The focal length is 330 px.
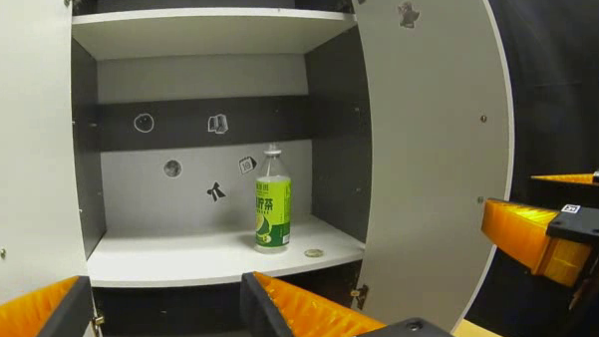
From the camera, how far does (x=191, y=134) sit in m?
0.65

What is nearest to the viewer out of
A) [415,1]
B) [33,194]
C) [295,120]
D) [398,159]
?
[33,194]

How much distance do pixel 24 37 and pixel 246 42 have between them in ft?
1.44

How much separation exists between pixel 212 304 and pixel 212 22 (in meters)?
0.66

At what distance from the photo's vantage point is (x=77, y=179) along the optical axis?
0.39m

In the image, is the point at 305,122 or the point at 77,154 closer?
the point at 77,154

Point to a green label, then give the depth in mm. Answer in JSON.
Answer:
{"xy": [273, 201], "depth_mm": 551}

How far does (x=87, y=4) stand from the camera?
0.41 metres

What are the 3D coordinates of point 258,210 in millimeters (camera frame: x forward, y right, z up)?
(564, -70, -85)

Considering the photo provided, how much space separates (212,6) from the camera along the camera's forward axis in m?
0.62

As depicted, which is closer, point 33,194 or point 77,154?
point 33,194

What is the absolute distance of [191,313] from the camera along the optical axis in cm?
61.3

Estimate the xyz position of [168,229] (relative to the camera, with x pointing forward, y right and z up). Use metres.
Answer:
(0.655, -0.278, -0.161)

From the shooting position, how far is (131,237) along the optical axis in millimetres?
584

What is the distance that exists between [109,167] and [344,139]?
19.43 inches

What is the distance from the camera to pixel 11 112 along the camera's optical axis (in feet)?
0.59

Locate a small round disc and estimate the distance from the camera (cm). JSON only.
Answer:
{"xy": [315, 252], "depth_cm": 56.1}

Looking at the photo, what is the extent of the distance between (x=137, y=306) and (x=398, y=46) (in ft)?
2.49

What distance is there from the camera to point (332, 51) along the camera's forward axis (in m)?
0.61
